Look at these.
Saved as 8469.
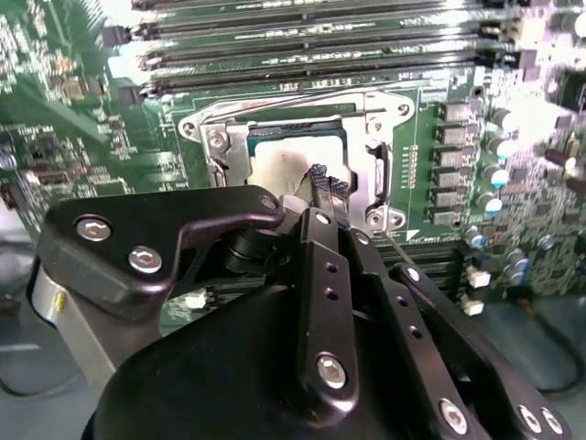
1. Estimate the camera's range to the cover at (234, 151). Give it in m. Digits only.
0.16
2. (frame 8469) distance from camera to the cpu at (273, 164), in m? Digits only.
0.16
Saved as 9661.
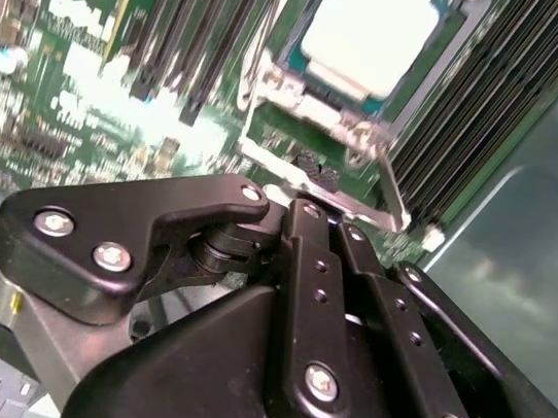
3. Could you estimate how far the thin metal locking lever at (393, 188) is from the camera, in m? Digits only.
0.19
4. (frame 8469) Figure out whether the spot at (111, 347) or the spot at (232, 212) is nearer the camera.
spot at (111, 347)
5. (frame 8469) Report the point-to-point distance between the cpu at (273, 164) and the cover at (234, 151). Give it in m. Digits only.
0.02
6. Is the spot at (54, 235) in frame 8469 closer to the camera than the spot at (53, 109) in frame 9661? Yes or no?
Yes.
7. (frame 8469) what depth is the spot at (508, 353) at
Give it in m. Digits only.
0.19
